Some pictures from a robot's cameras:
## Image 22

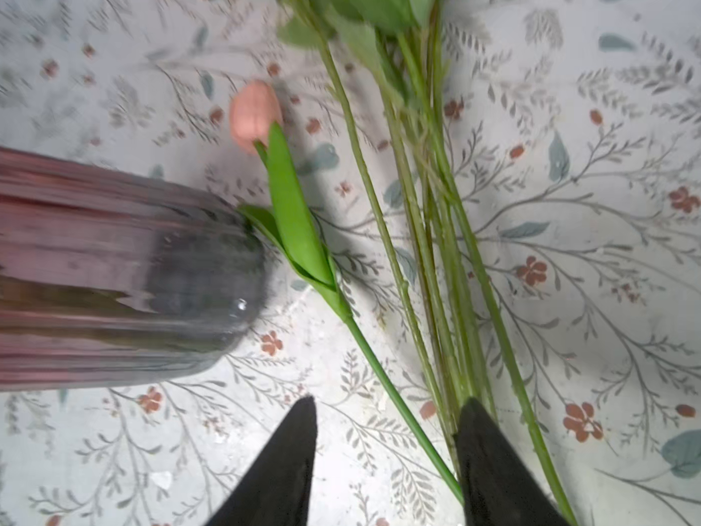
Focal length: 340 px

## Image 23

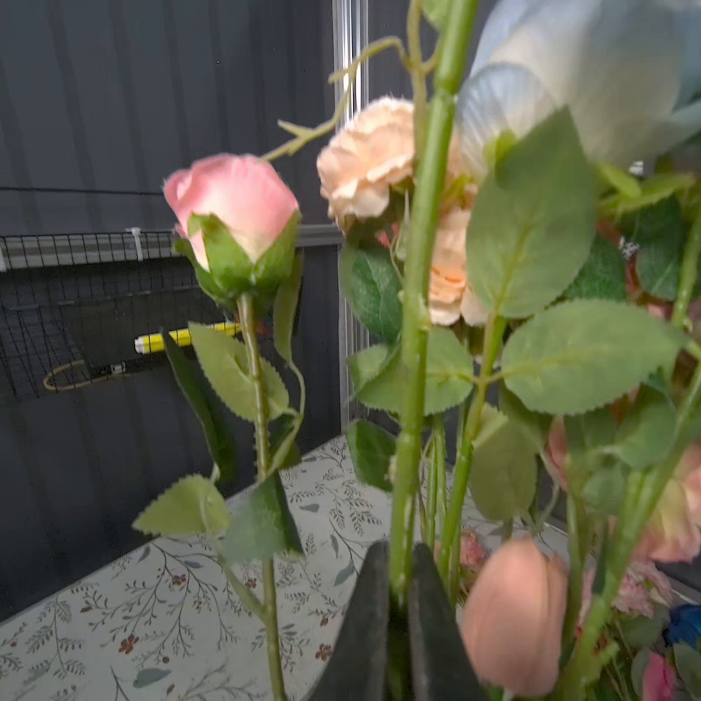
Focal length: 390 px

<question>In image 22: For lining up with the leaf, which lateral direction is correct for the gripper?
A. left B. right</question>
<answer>B. right</answer>
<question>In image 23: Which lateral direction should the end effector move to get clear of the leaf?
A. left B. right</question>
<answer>A. left</answer>
